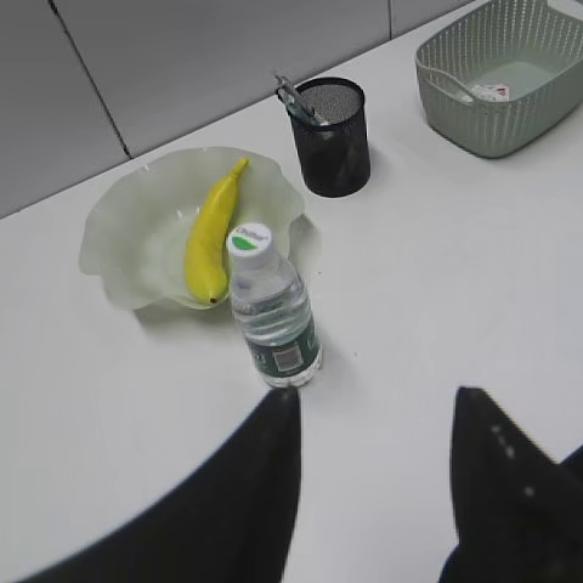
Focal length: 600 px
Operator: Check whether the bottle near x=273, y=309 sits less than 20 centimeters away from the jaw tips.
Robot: no
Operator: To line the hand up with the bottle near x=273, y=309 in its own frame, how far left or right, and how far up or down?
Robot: left by 6.6 centimeters; down by 10.6 centimeters
